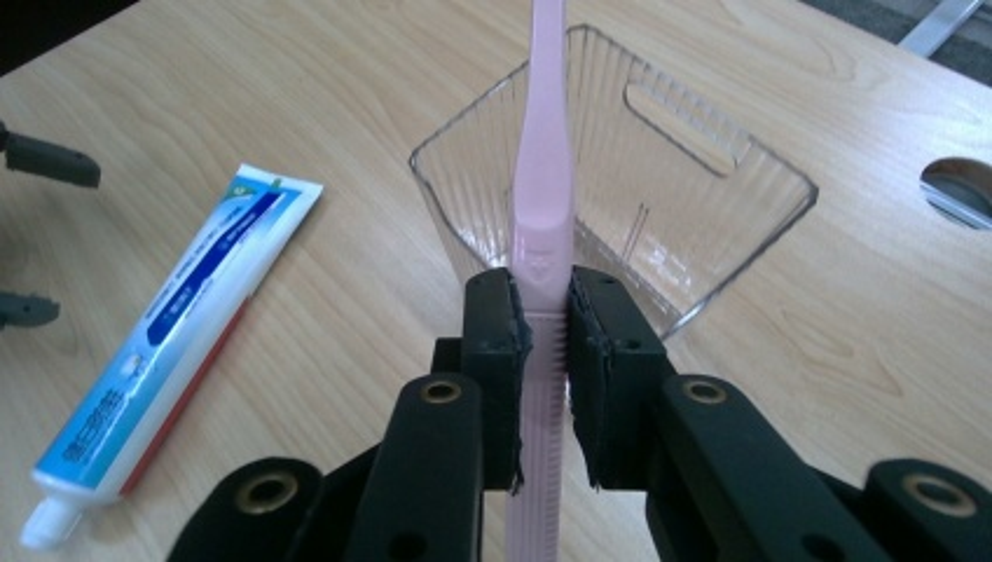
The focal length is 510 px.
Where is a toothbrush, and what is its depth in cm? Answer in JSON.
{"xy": [543, 176], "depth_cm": 9.8}
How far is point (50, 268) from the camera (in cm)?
30.6
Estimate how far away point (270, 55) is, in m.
0.376
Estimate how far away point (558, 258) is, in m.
0.097
